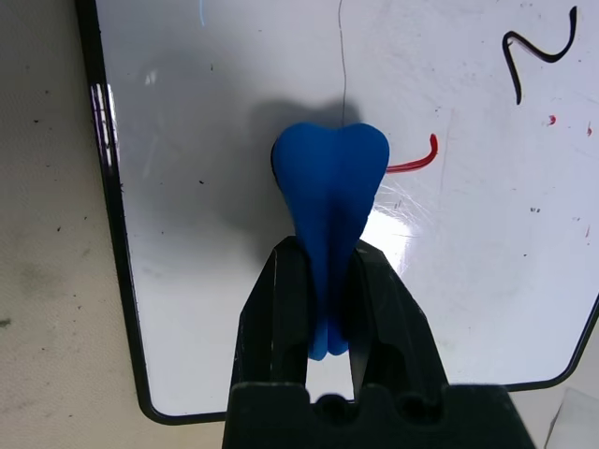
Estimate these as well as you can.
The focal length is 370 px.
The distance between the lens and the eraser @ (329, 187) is 10.8 cm.
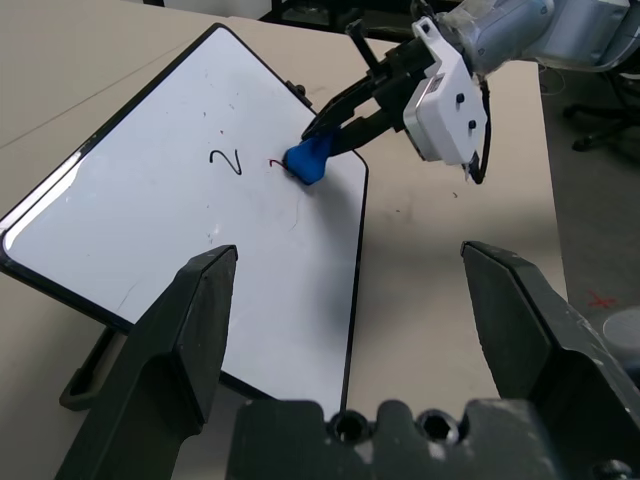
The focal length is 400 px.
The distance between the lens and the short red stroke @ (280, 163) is 30.9 cm.
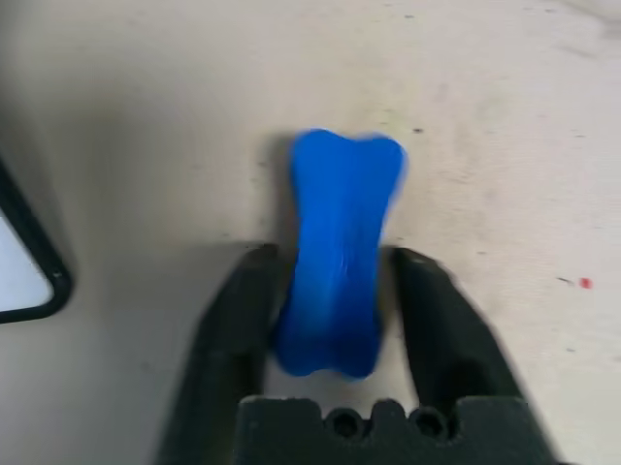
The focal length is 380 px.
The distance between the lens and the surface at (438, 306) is 9.1 cm.
